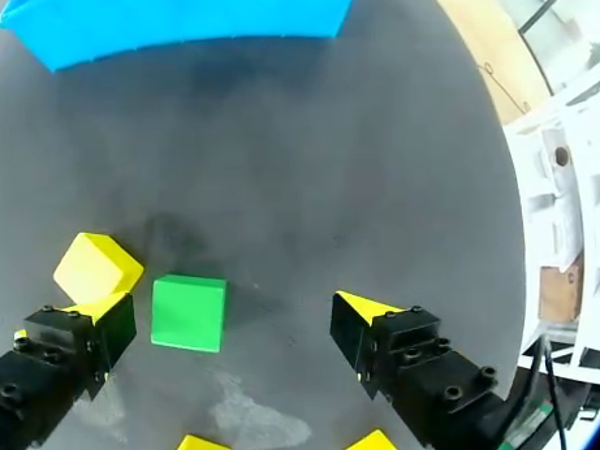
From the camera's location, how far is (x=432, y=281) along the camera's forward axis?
0.157 meters

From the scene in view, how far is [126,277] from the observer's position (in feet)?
0.346

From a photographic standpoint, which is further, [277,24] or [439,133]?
[439,133]

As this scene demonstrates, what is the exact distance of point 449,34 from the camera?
19.2 centimetres

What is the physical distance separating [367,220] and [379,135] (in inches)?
2.09

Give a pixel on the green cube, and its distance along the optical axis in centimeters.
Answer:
(189, 311), 10.3 centimeters

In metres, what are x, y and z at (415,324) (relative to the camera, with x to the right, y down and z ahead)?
(0.038, 0.032, 0.079)

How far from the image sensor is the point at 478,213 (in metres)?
0.170

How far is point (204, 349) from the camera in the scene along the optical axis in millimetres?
103

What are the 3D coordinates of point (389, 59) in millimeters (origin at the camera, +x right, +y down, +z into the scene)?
(73, -118, 170)

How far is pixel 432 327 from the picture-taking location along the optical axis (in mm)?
79

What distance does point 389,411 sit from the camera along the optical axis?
0.145 m

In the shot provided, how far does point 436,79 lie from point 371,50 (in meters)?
0.059

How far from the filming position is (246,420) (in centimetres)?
12.7

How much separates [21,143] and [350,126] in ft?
0.743

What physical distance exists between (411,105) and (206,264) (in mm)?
166

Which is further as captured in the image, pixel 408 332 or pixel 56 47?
pixel 56 47

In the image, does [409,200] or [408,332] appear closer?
[408,332]
